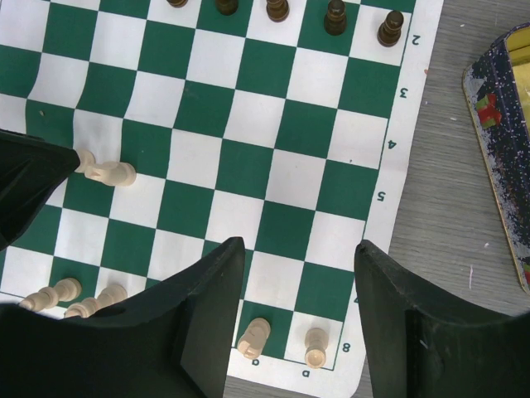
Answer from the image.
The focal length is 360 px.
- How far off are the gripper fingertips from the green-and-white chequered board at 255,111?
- The fingertips are 136 mm from the green-and-white chequered board at 255,111.
